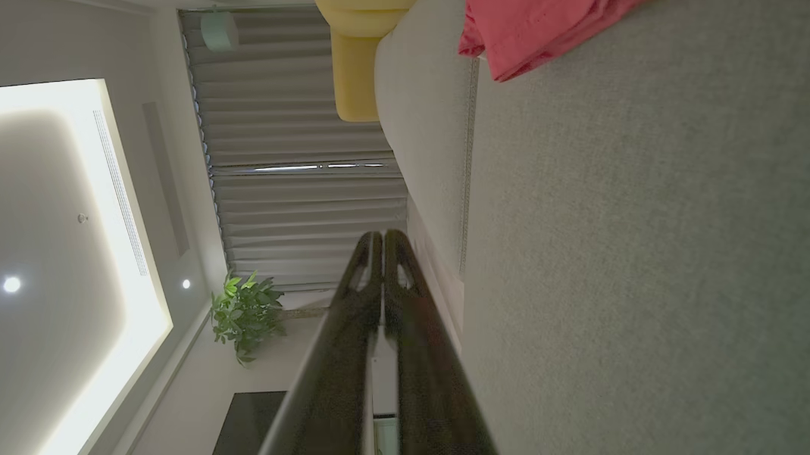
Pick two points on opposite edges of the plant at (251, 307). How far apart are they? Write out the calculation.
Physical size ≈ 66.7 cm
Endpoints: (215, 338), (275, 289)
Size in the image = √((275 − 215)² + (338 − 289)²) = 77 px
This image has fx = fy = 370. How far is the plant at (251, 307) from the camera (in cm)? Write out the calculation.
Distance = focal length × physical size / size in the image = 370 × 66.7 / 77 = 320.5 cm
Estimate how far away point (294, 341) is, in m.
3.56
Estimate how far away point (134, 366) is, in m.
2.90
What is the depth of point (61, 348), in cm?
241.9
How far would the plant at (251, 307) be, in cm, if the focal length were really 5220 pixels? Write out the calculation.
Distance = focal length × physical size / size in the image = 5220 × 66.7 / 77 = 4521.7 cm
